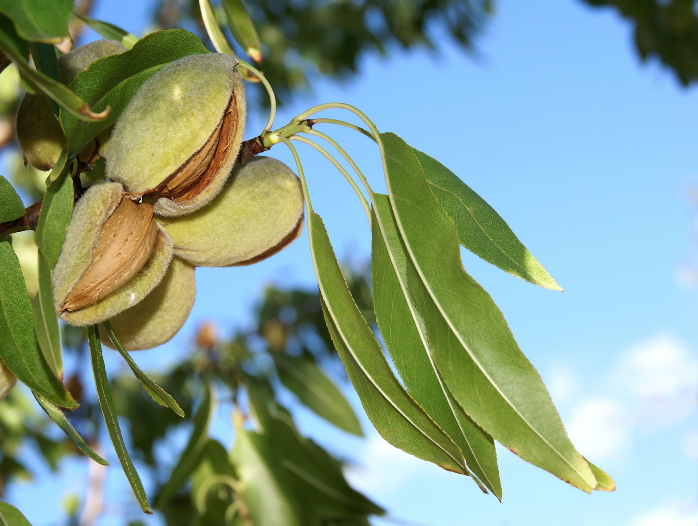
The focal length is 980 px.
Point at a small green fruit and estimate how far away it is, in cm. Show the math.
Pixel: (181, 134)
Edge pixels: (144, 199), (224, 54)
Span in the image = √((224 − 144)² + (199 − 54)²) = 166 px
Physical span ≈ 3.8 cm
Distance = focal length × physical span ÷ span in the image = 980 × 3.8 ÷ 166 = 22.4 cm
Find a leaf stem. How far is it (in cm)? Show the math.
Pixel: (340, 169)
Edge pixels: (306, 132), (370, 224)
Span in the image = √((370 − 306)² + (224 − 132)²) = 112 px
Physical span ≈ 3.0 cm
Distance = focal length × physical span ÷ span in the image = 980 × 3.0 ÷ 112 = 26.2 cm
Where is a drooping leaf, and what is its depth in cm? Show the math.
Pixel: (475, 331)
Edge pixels: (380, 136), (586, 490)
Span in the image = √((586 − 380)² + (490 − 136)²) = 410 px
Physical span ≈ 9.6 cm
Distance = focal length × physical span ÷ span in the image = 980 × 9.6 ÷ 410 = 22.9 cm
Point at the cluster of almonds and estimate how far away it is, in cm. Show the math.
Pixel: (168, 201)
Edge pixels: (105, 340), (233, 59)
Span in the image = √((233 − 105)² + (340 − 59)²) = 309 px
Physical span ≈ 7.2 cm
Distance = focal length × physical span ÷ span in the image = 980 × 7.2 ÷ 309 = 22.8 cm
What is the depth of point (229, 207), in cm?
24.6
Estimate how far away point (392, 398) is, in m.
0.240
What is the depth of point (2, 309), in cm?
22.2
